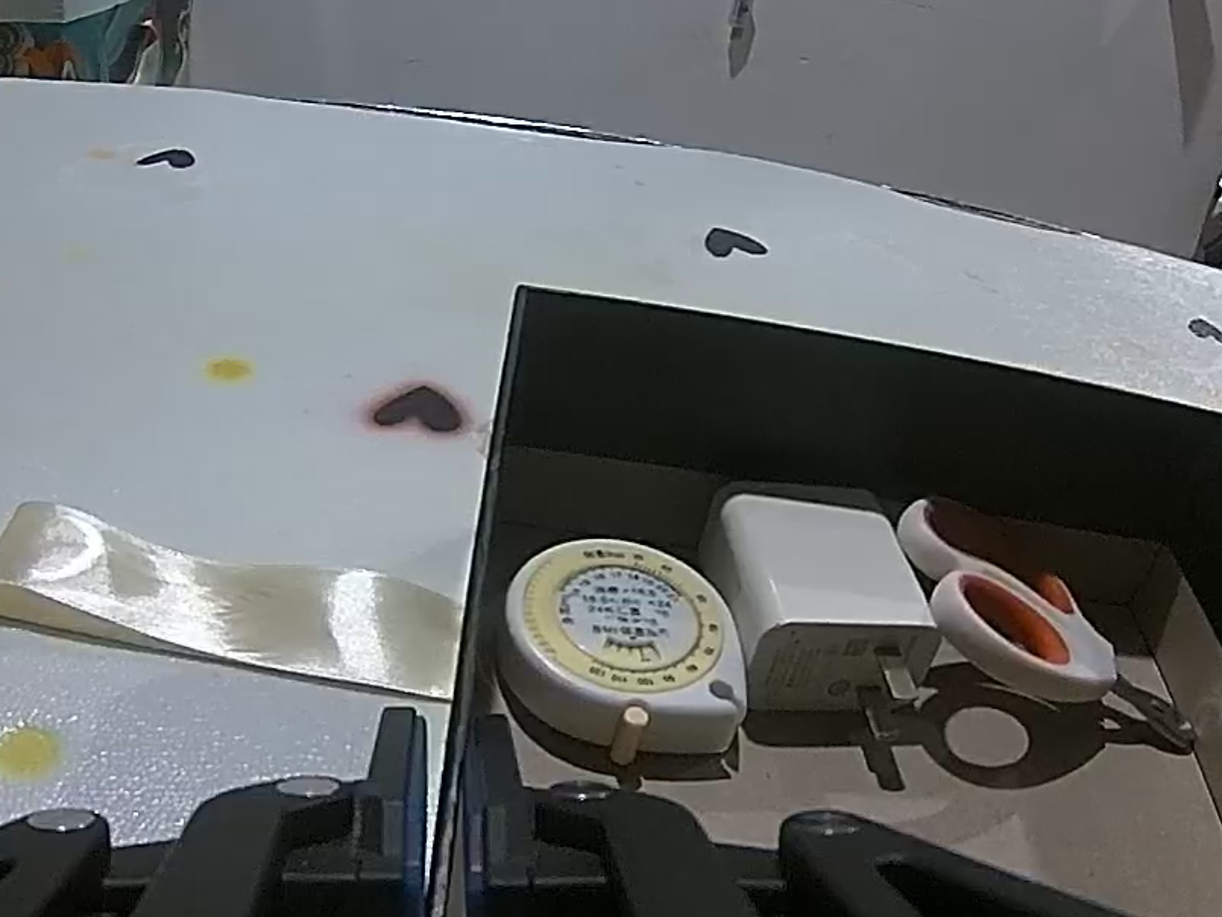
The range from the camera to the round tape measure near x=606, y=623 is 0.241 m.
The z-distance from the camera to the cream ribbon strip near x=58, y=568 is 0.258 m.
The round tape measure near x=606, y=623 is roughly 0.051 m across.
